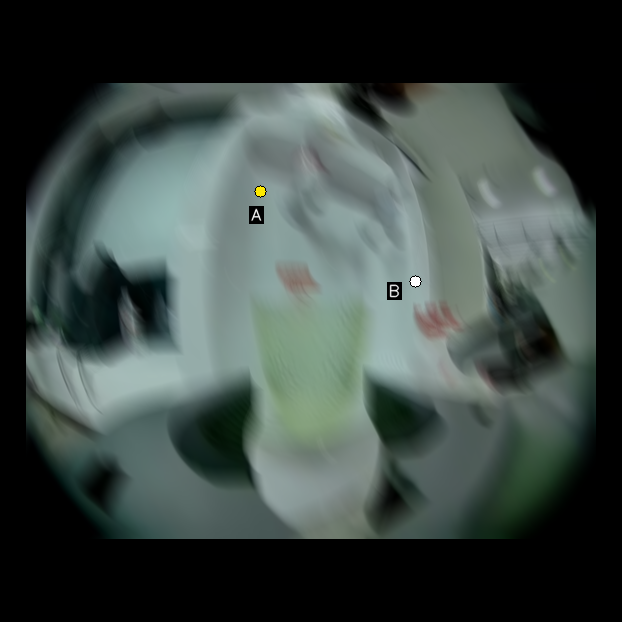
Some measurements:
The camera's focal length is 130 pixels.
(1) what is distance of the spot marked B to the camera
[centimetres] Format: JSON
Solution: {"value_cm": 18.5}
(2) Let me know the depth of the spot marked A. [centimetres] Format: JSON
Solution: {"value_cm": 10.1}
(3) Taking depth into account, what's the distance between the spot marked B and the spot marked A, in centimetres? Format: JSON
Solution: {"value_cm": 24.3}
